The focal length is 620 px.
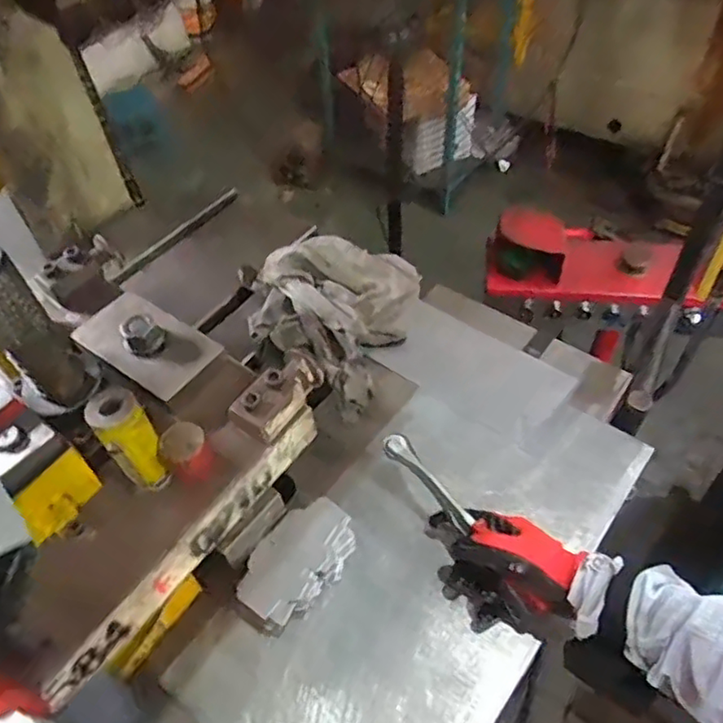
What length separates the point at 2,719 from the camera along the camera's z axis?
295 millimetres

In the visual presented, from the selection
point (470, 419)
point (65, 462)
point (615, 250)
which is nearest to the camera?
point (65, 462)

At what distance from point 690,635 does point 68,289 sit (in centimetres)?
68.1

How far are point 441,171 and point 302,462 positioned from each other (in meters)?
2.150

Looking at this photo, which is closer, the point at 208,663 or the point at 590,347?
the point at 208,663

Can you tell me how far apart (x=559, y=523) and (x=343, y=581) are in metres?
0.236

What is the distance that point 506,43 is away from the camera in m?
2.470

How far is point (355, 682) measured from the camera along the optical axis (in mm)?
567

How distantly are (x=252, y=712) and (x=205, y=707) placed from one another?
0.042 metres

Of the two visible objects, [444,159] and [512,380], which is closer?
[512,380]

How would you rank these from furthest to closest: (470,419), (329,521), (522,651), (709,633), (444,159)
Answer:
(444,159), (470,419), (329,521), (522,651), (709,633)

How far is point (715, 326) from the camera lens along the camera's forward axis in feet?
4.038

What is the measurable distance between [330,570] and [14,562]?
0.282 m

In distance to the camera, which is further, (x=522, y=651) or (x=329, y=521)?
(x=329, y=521)

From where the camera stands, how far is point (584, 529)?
2.107 feet

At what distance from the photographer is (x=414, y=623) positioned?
0.594 metres

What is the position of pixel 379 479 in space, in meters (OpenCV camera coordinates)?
(0.020, 0.133, 0.692)

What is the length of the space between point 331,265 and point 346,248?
32 mm

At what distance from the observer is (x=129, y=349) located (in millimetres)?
623

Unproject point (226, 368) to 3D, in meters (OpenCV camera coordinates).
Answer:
(-0.140, 0.007, 0.641)

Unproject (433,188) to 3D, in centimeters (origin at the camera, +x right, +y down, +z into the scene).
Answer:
(31.6, -75.9, 270.5)

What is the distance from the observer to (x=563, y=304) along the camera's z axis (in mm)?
1253

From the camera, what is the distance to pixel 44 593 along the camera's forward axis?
50.2 cm
